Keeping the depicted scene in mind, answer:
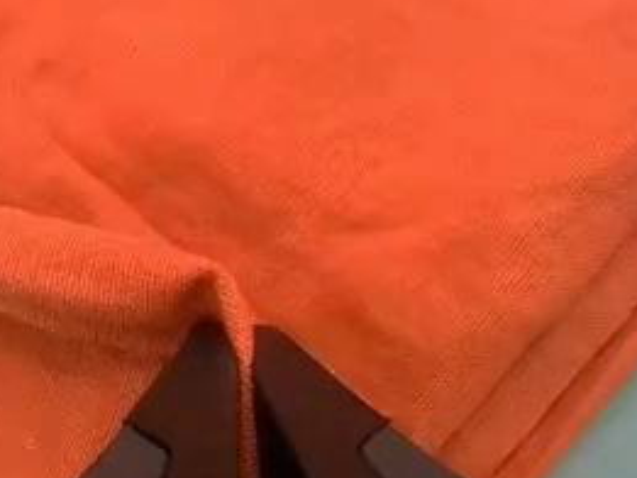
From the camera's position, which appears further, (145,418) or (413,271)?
(413,271)

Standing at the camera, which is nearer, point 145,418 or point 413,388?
point 145,418

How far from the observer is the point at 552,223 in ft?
0.49

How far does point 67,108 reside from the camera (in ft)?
0.53

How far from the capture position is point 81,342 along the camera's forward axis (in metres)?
0.14

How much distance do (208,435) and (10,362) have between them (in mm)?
83

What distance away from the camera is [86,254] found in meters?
0.13

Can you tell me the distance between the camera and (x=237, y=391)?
8.4 centimetres

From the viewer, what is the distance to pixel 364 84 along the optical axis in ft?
0.54

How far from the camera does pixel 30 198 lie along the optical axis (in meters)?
0.15

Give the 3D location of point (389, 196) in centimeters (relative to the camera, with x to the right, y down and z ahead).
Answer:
(1.2, -0.8, 15.5)

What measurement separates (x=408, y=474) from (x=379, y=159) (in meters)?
0.10

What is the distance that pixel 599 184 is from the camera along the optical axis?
0.15 meters

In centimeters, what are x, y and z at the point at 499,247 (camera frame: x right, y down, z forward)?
(3.0, 0.1, 14.8)

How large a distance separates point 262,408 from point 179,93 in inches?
3.86

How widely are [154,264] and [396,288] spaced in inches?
1.74

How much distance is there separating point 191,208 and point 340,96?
1.50 inches

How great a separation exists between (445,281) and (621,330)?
31mm

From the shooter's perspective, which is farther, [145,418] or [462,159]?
[462,159]

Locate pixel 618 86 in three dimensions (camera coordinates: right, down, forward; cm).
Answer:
(5.4, -2.8, 16.0)

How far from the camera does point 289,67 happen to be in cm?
16.7
